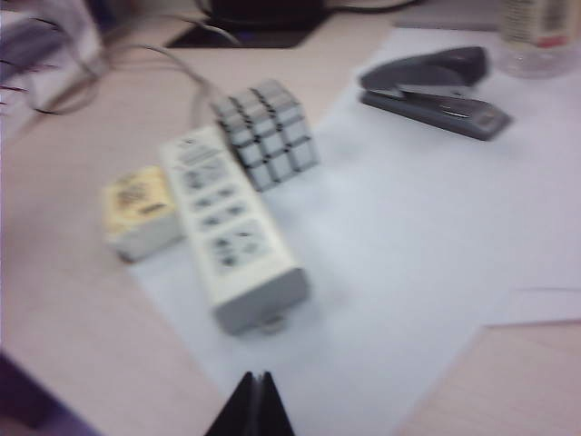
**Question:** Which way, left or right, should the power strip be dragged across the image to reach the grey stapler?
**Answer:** right

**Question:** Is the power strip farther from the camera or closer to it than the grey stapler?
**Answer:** closer

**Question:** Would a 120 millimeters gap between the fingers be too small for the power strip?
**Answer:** nope

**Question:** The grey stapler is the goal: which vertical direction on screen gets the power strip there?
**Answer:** up

